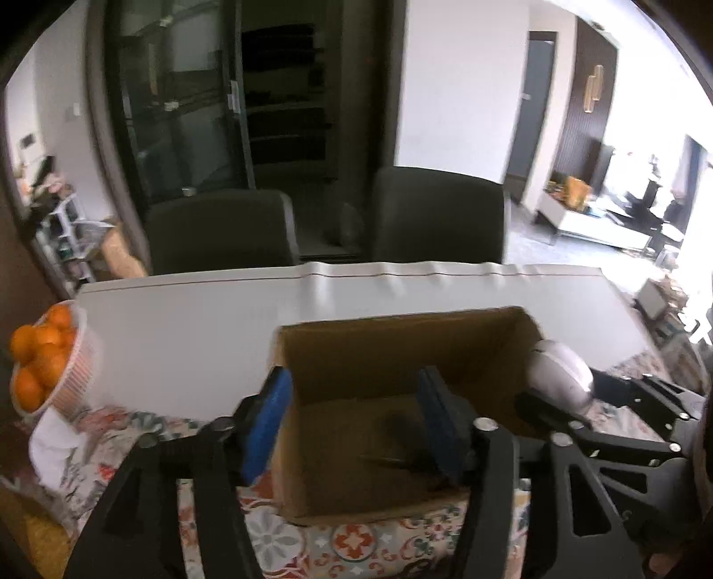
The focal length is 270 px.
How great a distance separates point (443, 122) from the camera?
3.331ft

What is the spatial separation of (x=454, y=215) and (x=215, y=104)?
1.201 metres

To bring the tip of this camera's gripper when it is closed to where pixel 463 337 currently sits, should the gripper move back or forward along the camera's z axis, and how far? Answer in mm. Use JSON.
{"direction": "forward", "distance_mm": 116}

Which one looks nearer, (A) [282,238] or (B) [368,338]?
(B) [368,338]

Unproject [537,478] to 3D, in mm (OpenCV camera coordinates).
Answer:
(60, 57, 60)

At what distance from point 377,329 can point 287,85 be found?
311.8cm

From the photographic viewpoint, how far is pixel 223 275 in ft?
1.610

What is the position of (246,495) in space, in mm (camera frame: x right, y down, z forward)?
(-122, 220, 239)

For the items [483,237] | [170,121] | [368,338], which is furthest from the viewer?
[170,121]

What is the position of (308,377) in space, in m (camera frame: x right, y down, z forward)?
(-0.046, 0.075, 0.267)

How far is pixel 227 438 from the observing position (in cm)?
7.2

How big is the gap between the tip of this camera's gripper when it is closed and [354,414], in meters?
0.204

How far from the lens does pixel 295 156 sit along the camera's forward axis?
9.025 ft

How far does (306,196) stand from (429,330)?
234.3 cm

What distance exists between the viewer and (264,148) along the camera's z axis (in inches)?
104.05

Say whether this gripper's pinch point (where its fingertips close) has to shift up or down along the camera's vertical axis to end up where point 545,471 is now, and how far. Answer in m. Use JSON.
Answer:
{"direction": "down", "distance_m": 0.017}

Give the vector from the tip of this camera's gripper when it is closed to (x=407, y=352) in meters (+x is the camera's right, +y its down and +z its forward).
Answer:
(0.052, 0.013, 0.123)

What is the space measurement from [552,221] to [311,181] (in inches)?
94.57

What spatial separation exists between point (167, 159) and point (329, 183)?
95.7 cm

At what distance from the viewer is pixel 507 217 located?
64.2 cm

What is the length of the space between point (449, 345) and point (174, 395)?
1.207ft

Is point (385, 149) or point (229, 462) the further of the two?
point (385, 149)

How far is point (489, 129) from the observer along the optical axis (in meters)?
1.032

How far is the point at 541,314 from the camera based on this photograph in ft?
1.453

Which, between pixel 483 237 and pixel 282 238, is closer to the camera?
pixel 282 238

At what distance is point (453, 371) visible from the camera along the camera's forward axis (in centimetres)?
29.6

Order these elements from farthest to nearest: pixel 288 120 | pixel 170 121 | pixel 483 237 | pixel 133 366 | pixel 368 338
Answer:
pixel 288 120 > pixel 170 121 > pixel 483 237 > pixel 133 366 > pixel 368 338
